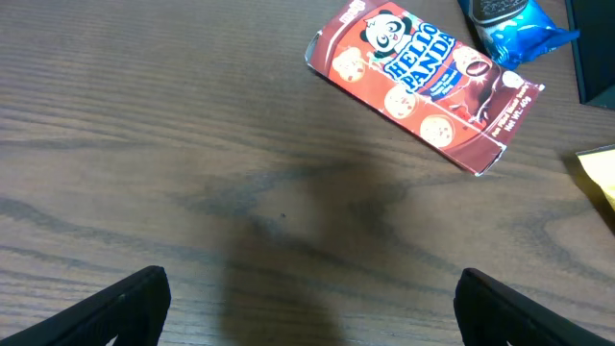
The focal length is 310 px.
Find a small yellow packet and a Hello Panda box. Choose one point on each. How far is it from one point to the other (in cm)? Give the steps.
Small yellow packet: pixel (597, 159), depth: about 20.9 cm
Hello Panda box: pixel (454, 97), depth: about 19.5 cm
Difference across the image: about 11.0 cm
Depth difference = 20.9 - 19.5 = 1.4 cm
Total distance = sqrt(difference across the image^2 + depth difference^2) = sqrt(11.0^2 + 1.4^2) = 11.1 cm
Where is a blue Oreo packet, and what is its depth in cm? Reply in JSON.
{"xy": [520, 33], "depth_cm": 22.3}
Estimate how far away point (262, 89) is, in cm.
23.7
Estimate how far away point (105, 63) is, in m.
0.239
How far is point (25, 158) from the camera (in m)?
0.209
